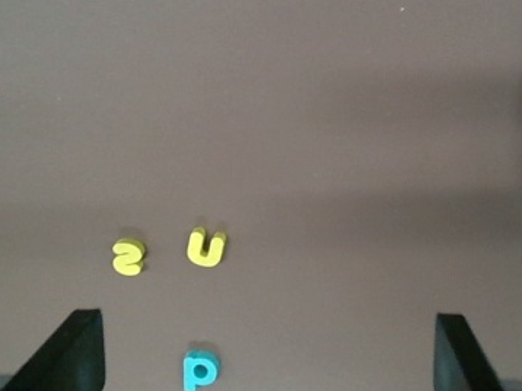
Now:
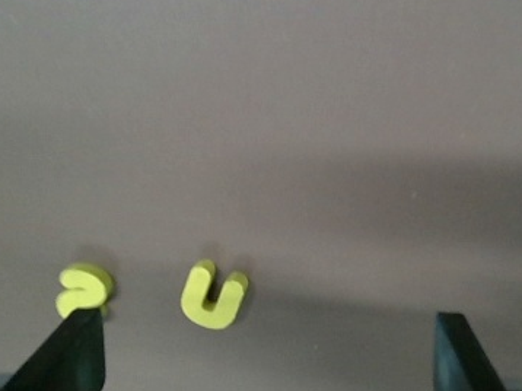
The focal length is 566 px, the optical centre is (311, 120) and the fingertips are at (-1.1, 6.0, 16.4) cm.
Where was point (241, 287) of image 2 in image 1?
[221, 240]
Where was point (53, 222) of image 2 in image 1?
[102, 215]
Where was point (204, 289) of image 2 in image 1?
[200, 244]
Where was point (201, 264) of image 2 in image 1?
[196, 230]
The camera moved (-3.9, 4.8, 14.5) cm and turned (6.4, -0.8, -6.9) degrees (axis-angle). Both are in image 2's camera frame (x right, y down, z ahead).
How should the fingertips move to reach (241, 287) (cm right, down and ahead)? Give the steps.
Match in image 1: (221, 240)
Lens distortion: small
Without the rotation = (221, 240) rotated by (-6.4, 0.8, 6.9) degrees = (209, 296)
Parallax in x = 209 - 241 = -32 px
Pixels from centre = 209 - 311 = -102 px
Depth = (focal length · move right - pixels from centre · move ahead) / parallax = (566 · (-3.9) - (-102) · 14.5) / (-32) = (-2207.4 - (-1479)) / (-32) = -728.4 / (-32) = 22.8 cm
Right of the camera = (x - centre x) · depth / focal length = (241 - 311) · 22.8 / 566 = -2.8 cm
Down from the camera = (y - centre y) · depth / focal length = (287 - 120) · 22.8 / 566 = 6.7 cm
From the fingertips = (right, down, depth) - fingertips = (-2.8, 6.7, 22.8) - (-1.1, 6.0, 16.4) = (-1.7, 0.7, 6.4) cm
Would closing now pinch that exact spot? no
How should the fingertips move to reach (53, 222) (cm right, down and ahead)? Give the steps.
Match in image 1: (102, 215)
Lens distortion: small
Without the rotation = (102, 215) rotated by (-6.4, 0.8, 6.9) degrees = (92, 255)
Parallax in x = 92 - 53 = 39 px
Pixels from centre = 92 - 311 = -219 px
Depth = (focal length · move right - pixels from centre · move ahead) / parallax = (566 · (-3.9) - (-219) · 14.5) / 39 = (-2207.4 - (-3175.5)) / 39 = 968.1 / 39 = 24.8 cm
Right of the camera = (x - centre x) · depth / focal length = (53 - 311) · 24.8 / 566 = -11.3 cm
Down from the camera = (y - centre y) · depth / focal length = (222 - 120) · 24.8 / 566 = 4.5 cm
From the fingertips = (right, down, depth) - fingertips = (-11.3, 4.5, 24.8) - (-1.1, 6.0, 16.4) = (-10.2, -1.5, 8.4) cm
Would closing now pinch that exact spot? no
